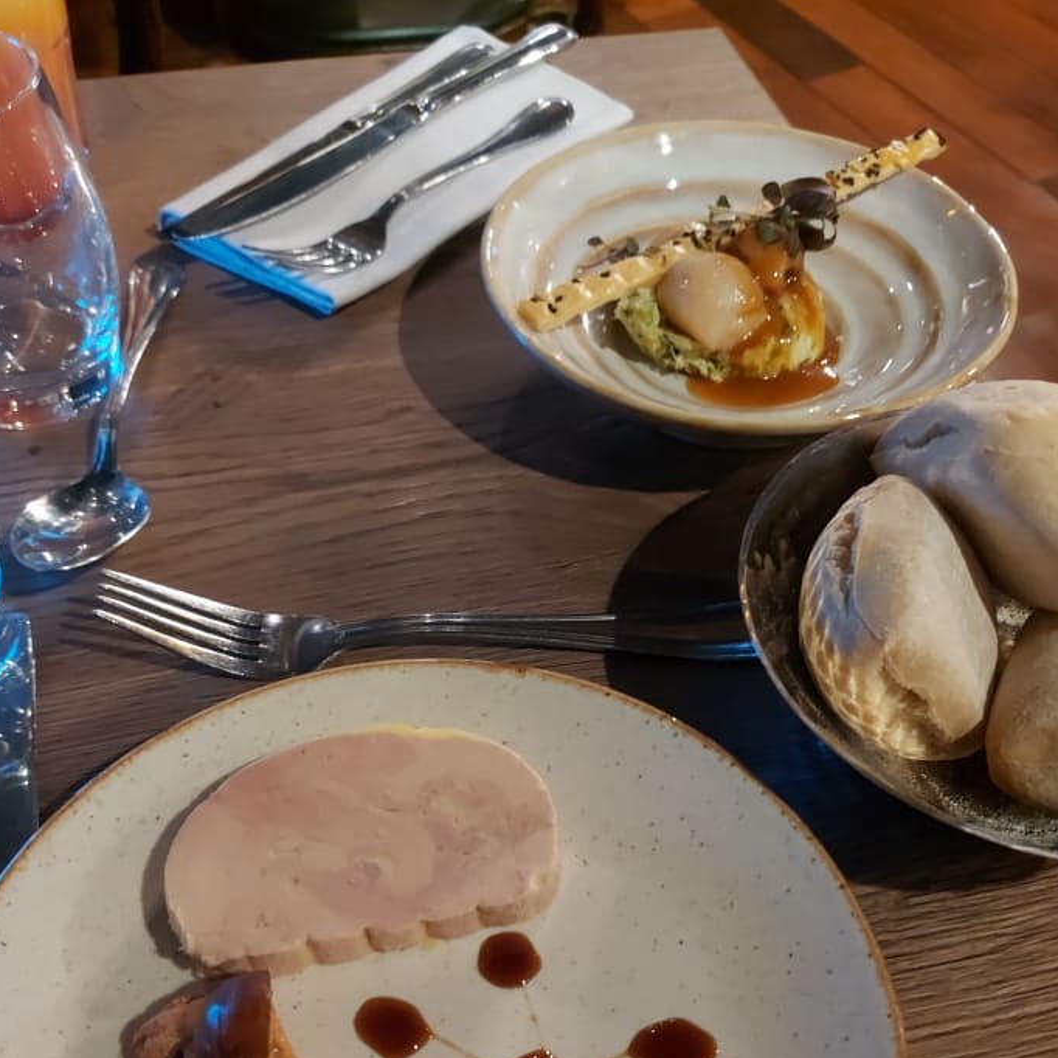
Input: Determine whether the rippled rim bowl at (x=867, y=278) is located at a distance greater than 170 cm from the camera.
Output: No
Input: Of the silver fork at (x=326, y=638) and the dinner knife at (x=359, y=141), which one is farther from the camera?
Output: dinner knife
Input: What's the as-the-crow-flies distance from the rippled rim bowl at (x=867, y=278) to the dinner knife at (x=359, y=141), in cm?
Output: 22
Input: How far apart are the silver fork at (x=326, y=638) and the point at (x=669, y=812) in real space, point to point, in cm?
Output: 13
